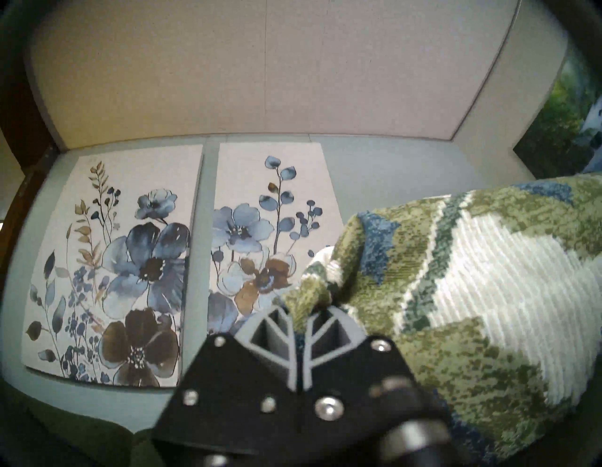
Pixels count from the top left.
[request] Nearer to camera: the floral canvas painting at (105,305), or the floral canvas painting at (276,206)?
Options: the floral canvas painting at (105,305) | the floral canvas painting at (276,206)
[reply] the floral canvas painting at (105,305)
